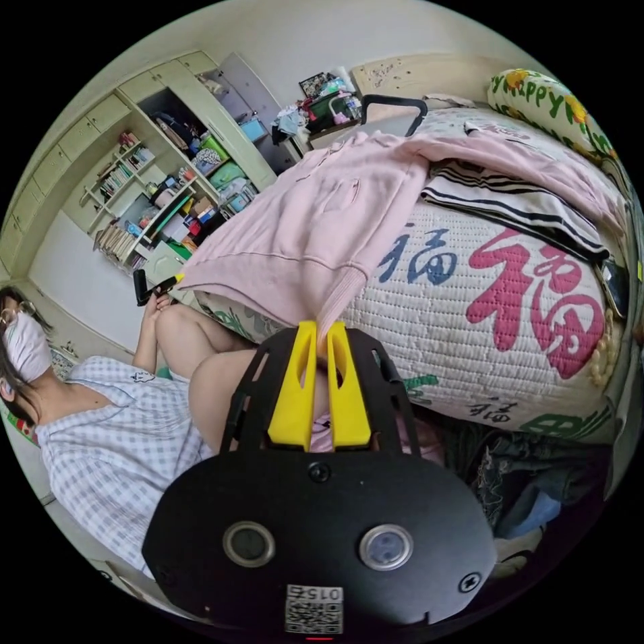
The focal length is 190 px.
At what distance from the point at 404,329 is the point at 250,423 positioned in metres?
0.194

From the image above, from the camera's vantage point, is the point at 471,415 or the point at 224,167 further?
the point at 224,167

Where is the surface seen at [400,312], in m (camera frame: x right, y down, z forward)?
(0.092, -0.011, 0.211)

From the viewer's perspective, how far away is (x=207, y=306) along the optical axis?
0.572 meters

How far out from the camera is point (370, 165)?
1.149 feet

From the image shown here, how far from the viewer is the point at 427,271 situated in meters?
0.200

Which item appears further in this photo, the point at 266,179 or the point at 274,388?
the point at 266,179

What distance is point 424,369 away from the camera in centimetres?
20.1

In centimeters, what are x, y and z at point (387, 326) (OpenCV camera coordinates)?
(7.8, 0.6, 21.9)

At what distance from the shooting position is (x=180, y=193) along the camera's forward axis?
5.168 ft

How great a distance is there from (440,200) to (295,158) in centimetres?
254.1

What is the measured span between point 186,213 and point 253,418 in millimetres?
2967

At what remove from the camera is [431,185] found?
0.251m

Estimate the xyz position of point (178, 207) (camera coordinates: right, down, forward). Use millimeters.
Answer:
(-1721, -1377, 1634)

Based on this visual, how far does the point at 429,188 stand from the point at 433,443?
1.655 feet

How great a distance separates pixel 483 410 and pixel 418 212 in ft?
1.001

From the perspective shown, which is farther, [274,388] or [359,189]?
[359,189]

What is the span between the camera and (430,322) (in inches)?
7.52

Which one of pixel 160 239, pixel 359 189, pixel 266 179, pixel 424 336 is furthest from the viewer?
pixel 266 179

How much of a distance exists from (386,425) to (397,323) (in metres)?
0.170

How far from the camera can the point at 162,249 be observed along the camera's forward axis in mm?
1595

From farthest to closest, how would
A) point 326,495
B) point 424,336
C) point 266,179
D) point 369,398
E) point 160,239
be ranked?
point 266,179 > point 160,239 > point 424,336 > point 369,398 > point 326,495

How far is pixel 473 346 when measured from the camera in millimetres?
159
